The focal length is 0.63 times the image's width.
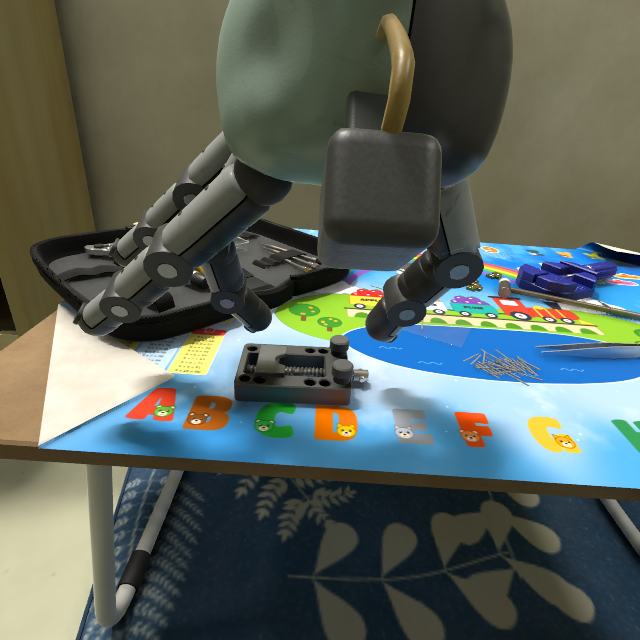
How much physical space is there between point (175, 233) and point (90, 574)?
0.52m

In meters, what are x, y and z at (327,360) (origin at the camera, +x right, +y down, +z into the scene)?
(0.004, 0.024, 0.242)

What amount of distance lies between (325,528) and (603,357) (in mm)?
327

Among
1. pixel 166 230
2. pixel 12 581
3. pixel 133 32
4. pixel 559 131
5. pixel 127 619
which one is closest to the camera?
pixel 166 230

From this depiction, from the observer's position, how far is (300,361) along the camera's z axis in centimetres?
24.9

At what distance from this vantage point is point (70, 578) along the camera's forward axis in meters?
0.48

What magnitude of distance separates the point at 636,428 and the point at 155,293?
0.835ft

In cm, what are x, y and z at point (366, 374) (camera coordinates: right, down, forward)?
(2.7, 3.1, 23.8)

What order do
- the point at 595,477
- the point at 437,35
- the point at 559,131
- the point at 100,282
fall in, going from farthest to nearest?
the point at 559,131 → the point at 100,282 → the point at 595,477 → the point at 437,35

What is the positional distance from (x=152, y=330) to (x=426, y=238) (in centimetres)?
23.3

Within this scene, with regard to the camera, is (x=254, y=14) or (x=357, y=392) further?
(x=357, y=392)

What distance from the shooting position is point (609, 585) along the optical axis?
422mm

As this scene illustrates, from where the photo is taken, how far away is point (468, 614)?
388 mm

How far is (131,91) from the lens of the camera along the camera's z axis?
0.66 metres

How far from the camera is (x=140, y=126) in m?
0.69

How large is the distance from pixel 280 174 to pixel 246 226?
26mm

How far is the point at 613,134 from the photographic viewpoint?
727mm

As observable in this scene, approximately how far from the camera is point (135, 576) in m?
0.38

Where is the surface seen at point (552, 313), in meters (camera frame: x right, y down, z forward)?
(0.200, -0.006, 0.355)

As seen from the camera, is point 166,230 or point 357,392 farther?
point 357,392

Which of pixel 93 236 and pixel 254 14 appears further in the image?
pixel 93 236

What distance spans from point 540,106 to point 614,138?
0.15 metres

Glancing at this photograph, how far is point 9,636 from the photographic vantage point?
1.387ft
